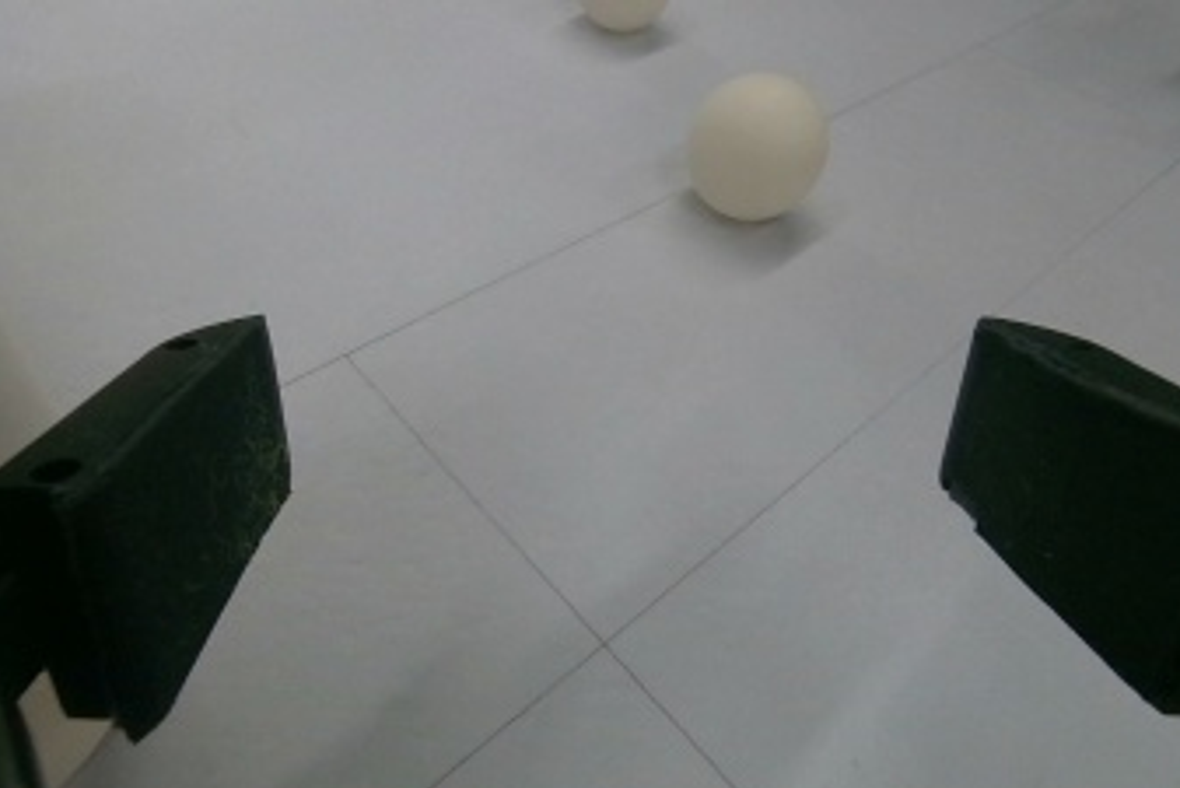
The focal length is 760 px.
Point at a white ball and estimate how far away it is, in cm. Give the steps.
Pixel: (761, 131)
Opposite edges: (759, 75), (759, 218)
Size in the image = 218 - 75 = 143 px
Real size: about 3.8 cm
Depth = focal length * real size / size in the image = 760 * 3.8 / 143 = 20.2 cm
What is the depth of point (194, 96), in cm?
24.8
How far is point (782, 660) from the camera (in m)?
0.141
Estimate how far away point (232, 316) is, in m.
0.186
